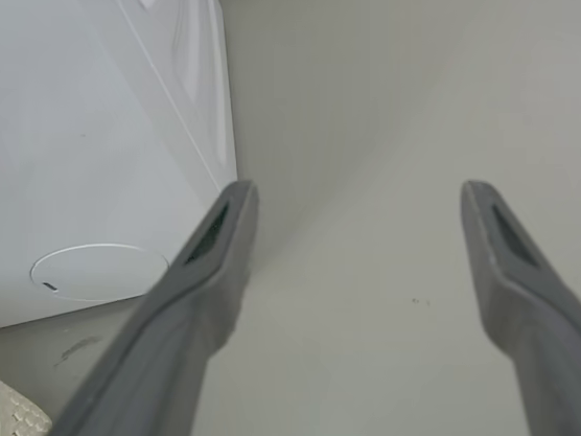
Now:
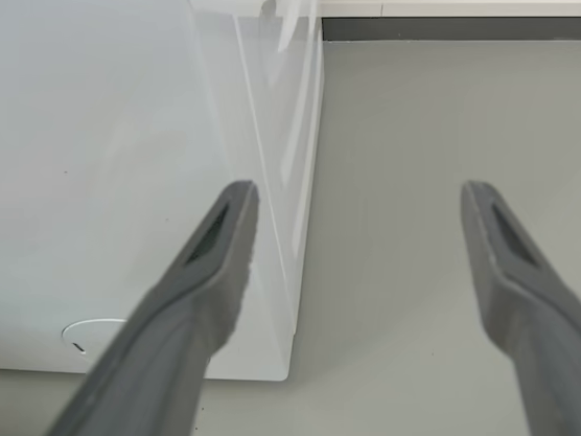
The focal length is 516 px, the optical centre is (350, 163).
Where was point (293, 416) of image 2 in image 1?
[256, 303]
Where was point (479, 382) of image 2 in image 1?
[405, 236]
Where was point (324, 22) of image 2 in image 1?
out of view
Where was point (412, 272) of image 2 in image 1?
[334, 165]
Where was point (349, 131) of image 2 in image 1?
[255, 57]
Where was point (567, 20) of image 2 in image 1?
out of view
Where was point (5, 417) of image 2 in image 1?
[5, 372]
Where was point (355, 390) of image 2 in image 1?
[304, 270]
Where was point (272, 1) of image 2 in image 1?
out of view
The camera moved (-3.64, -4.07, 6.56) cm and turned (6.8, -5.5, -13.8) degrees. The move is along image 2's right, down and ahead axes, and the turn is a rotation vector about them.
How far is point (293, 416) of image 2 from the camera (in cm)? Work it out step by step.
In image 1: (256, 303)
Lens distortion: small
Without the rotation = (256, 303) rotated by (-6.8, 5.5, 13.8) degrees = (265, 346)
Parallax in y = 346 - 416 = -70 px
Pixels from centre = 346 - 163 = 183 px
Depth = (focal length · move down - pixels from centre · move ahead) / parallax = (516 · (-4.07) - 183 · 6.56) / (-70) = (-2100.12 - 1200.48) / (-70) = -3300.6 / (-70) = 47.2 cm
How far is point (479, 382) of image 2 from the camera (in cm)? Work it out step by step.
In image 1: (405, 236)
Lens distortion: small
Without the rotation = (405, 236) rotated by (-6.8, 5.5, 13.8) degrees = (430, 318)
Parallax in y = 318 - 382 = -64 px
Pixels from centre = 318 - 163 = 155 px
Depth = (focal length · move down - pixels from centre · move ahead) / parallax = (516 · (-4.07) - 155 · 6.56) / (-64) = (-2100.12 - 1016.8) / (-64) = -3116.92 / (-64) = 48.7 cm
